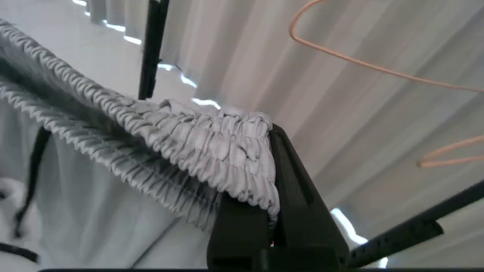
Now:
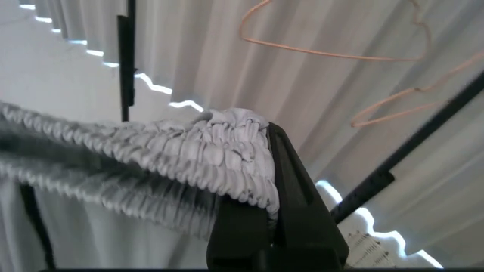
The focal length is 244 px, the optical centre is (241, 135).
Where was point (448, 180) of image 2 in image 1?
out of view
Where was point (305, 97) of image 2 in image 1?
[333, 115]
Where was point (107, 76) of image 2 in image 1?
[135, 64]
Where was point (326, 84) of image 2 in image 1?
[359, 104]
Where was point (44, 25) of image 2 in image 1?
[79, 7]
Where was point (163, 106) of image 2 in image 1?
[183, 102]
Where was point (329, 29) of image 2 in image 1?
[372, 46]
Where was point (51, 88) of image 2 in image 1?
[76, 67]
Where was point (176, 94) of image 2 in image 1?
[201, 91]
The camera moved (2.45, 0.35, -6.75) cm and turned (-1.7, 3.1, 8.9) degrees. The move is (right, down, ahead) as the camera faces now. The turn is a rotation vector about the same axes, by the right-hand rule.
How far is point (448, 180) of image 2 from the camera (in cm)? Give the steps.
In image 1: out of view, so can't triangulate
Depth ≈ 103.3 cm
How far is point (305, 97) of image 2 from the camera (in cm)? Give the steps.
In image 1: (333, 115)
Lens distortion: small
Corrected for the turn = (333, 115) rotated by (1.7, -3.1, -8.9) degrees = (314, 95)
Parallax in x = 314 - 305 = 9 px, too small to triangulate
Depth ≈ 119.9 cm
